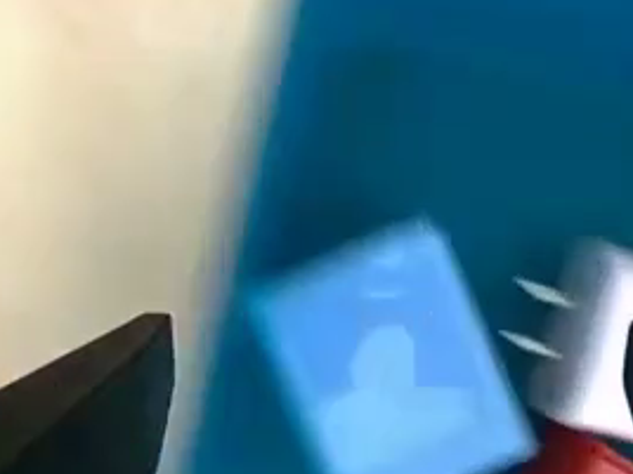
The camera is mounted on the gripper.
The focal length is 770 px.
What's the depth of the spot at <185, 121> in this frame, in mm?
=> 191
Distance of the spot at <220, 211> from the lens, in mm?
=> 193
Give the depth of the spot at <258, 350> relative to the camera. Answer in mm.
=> 197
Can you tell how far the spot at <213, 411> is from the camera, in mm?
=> 197
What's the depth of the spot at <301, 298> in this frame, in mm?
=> 166
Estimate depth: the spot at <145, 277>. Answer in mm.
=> 193
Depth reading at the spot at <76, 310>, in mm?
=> 192
